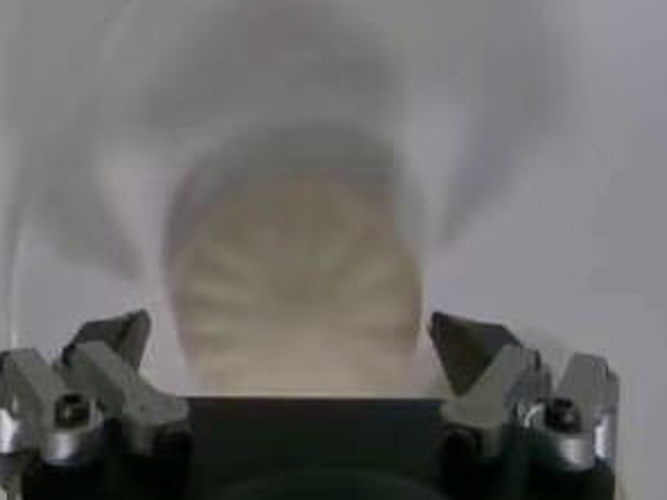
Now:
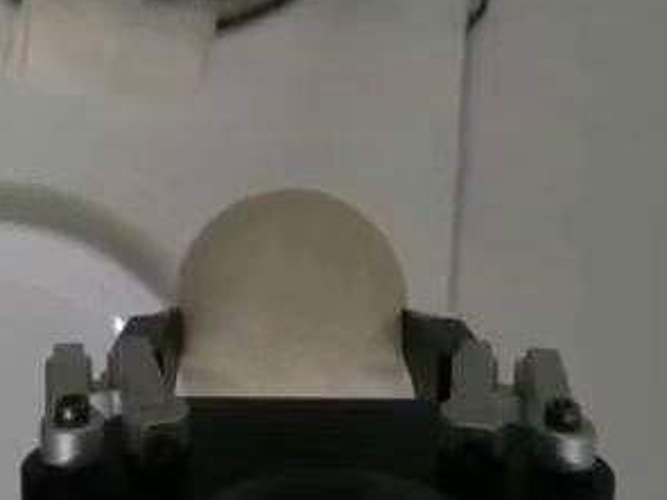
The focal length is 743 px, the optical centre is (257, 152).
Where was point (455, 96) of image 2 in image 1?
out of view
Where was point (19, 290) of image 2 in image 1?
out of view
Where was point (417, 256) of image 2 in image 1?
out of view
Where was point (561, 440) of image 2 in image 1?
on the gripper
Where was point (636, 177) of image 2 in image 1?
out of view
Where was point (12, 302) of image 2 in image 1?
out of view
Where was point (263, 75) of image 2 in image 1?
out of view
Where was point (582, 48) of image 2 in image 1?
out of view
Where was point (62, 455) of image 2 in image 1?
on the gripper
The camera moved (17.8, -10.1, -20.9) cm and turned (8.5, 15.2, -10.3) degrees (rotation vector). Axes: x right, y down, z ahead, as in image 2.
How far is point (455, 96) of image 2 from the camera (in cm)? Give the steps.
Match in image 1: out of view, so can't triangulate
Depth by eye ≈ 60.5 cm
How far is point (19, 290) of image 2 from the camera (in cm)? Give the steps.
Match in image 1: out of view, so can't triangulate
Depth by eye ≈ 47.5 cm
